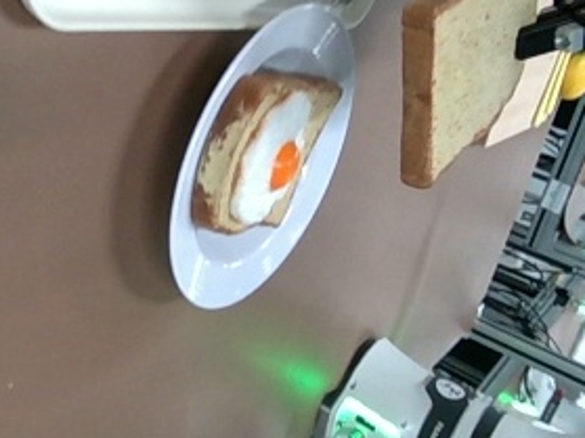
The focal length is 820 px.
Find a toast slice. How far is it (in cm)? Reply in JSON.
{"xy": [460, 68], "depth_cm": 53.2}
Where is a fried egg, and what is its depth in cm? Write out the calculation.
Position in the image: (275, 160)
Endpoints: (242, 221), (305, 95)
Size in pixels = √((305 - 242)² + (221 - 95)²) = 141 px
True size ≈ 9.1 cm
Depth = focal length × true size / size in pixels = 820 × 9.1 / 141 = 52.9 cm
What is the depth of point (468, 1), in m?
0.508
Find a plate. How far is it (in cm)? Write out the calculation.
Position in the image: (219, 267)
Endpoints: (199, 306), (324, 6)
Size in pixels = √((324 - 199)² + (306 - 6)²) = 325 px
True size ≈ 21.6 cm
Depth = focal length × true size / size in pixels = 820 × 21.6 / 325 = 54.5 cm
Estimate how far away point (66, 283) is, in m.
0.479
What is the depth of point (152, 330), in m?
0.586
